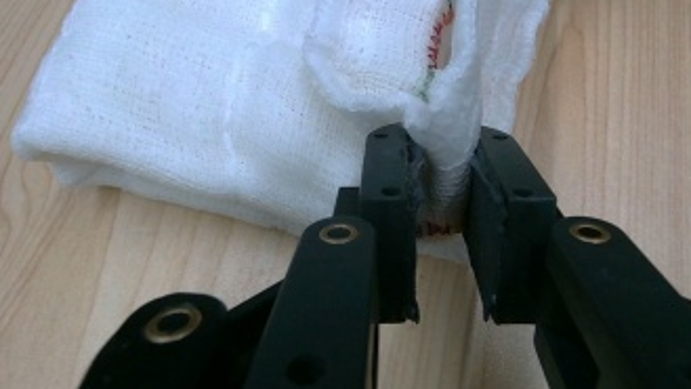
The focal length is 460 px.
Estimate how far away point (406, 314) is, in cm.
8.4
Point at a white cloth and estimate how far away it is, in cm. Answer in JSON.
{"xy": [261, 38], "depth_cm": 10.7}
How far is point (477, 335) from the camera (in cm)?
11.1
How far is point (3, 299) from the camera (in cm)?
12.4
